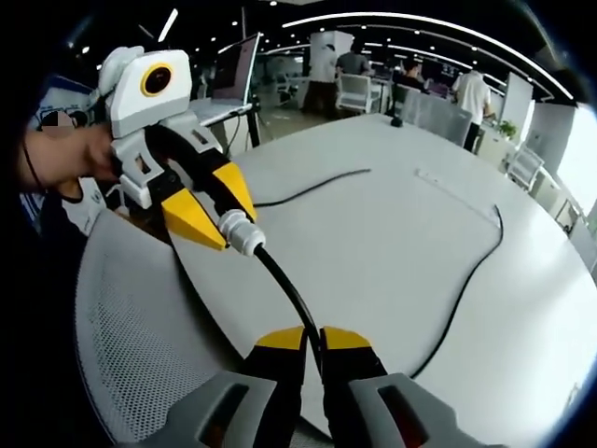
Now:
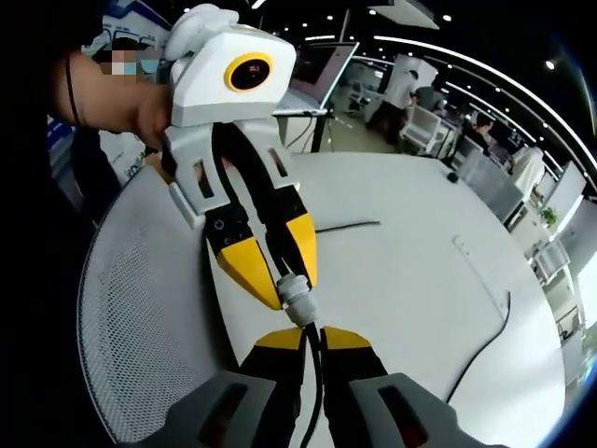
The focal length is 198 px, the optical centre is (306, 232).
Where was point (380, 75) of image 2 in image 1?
[300, 60]
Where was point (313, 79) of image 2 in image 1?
[231, 82]
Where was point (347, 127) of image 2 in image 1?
[284, 119]
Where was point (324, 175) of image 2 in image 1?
[269, 162]
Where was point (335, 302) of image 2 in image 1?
[317, 265]
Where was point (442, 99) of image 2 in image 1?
[366, 60]
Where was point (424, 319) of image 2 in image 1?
[416, 250]
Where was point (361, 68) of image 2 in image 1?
[280, 60]
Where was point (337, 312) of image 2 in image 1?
[322, 273]
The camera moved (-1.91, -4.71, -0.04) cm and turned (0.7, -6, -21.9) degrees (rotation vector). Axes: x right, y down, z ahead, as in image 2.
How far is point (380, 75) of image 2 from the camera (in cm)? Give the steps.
Same point in image 1: (300, 60)
Lens distortion: too large to triangulate
Estimated depth ~ 326.0 cm
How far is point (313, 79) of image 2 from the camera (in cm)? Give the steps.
Same point in image 1: (231, 82)
Lens distortion: too large to triangulate
Estimated depth ~ 49.0 cm
